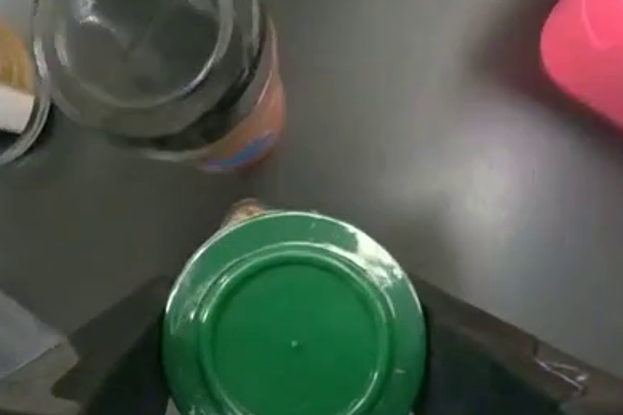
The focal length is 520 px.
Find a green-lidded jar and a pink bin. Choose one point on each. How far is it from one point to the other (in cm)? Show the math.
Green-lidded jar: at (294, 334), depth ≈ 8.4 cm
Pink bin: at (622, 64), depth ≈ 13.9 cm
Difference across the image ≈ 11.2 cm
Depth difference = 13.9 - 8.4 = 5.5 cm
Straight-line distance = sqrt(difference across the image^2 + depth difference^2) = sqrt(11.2^2 + 5.5^2) = 12.5 cm
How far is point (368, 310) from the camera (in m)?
0.083
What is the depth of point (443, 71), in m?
0.188
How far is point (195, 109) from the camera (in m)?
0.092
